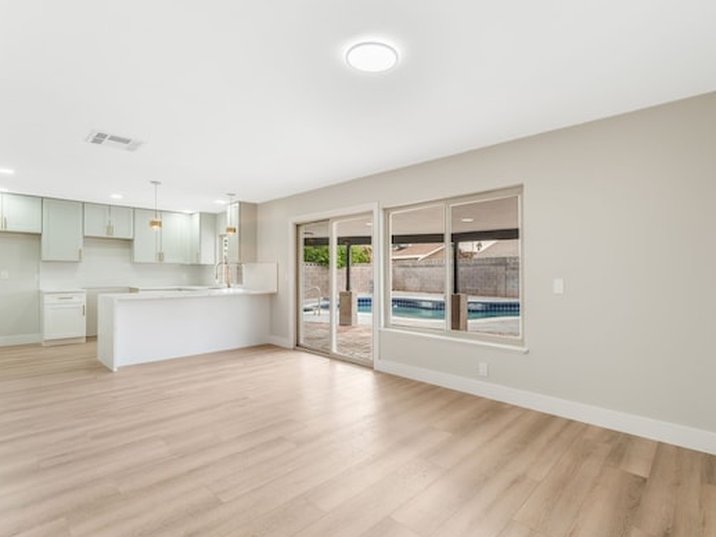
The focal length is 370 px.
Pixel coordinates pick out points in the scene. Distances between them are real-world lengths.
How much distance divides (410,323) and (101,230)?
6.19 m

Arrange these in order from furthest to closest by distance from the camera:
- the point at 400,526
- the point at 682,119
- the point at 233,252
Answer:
the point at 233,252 > the point at 682,119 > the point at 400,526

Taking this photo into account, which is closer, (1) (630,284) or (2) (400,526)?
(2) (400,526)

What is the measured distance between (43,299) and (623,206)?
8.35 meters

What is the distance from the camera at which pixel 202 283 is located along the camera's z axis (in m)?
8.78

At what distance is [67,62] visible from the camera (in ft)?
7.98

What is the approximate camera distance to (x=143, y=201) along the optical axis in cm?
702

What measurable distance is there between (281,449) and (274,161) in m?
3.04

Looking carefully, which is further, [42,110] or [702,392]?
[42,110]

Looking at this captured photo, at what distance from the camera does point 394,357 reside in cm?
461

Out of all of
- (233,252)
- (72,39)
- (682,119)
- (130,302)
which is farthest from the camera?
(233,252)

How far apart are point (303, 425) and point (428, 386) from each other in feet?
5.10

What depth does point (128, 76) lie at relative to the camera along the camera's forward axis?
8.43ft

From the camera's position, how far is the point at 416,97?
2707mm

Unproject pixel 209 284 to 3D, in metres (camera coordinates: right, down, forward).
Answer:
(-3.24, 0.36, 8.59)

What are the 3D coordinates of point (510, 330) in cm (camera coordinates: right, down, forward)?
(156, 63, 370)

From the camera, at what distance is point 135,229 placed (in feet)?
25.3

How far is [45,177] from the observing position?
540cm

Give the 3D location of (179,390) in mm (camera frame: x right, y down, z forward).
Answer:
(-1869, 1299, 4109)

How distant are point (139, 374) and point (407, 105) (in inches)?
174

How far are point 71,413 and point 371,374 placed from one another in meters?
2.94

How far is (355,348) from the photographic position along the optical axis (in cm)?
622

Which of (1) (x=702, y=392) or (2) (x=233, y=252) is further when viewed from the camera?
(2) (x=233, y=252)
